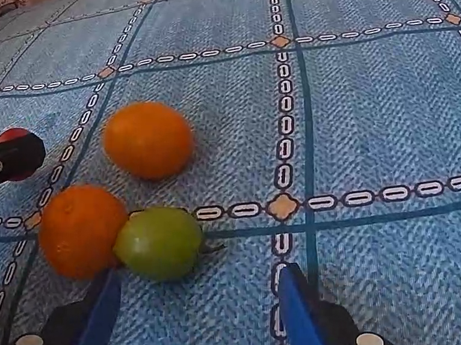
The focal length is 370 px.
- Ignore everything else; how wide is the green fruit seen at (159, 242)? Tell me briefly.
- The green fruit seen at (159, 242): about 3.0 cm.
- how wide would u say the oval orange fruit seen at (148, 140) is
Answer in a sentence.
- It measures about 4.4 cm.
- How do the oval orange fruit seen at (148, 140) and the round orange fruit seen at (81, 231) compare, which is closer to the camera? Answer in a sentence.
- The round orange fruit is the nearer one.
